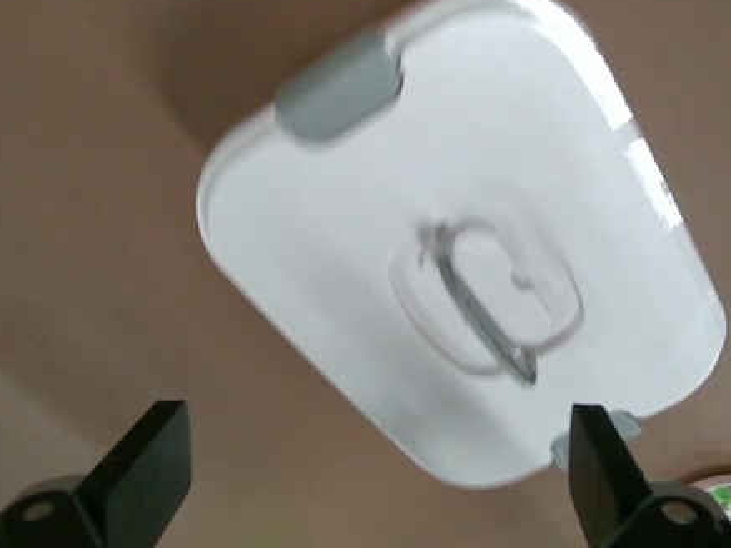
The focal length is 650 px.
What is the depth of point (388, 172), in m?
0.345
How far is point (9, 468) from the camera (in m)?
0.636
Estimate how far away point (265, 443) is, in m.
0.649
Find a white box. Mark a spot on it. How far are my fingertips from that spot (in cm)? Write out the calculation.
Where the fingertips would meet: at (379, 439), depth ~ 16.4 cm
White box: at (298, 222), depth ~ 35.4 cm
Ahead = object depth - fingertip depth = 35.4 - 16.4 = 19.0 cm
Right of the fingertips ~ -5.6 cm
Down from the fingertips ~ -4.7 cm
Total distance = sqrt(ahead**2 + right**2 + down**2) = sqrt(19.0**2 + (-5.6)**2 + (-4.7)**2) = 20.4 cm
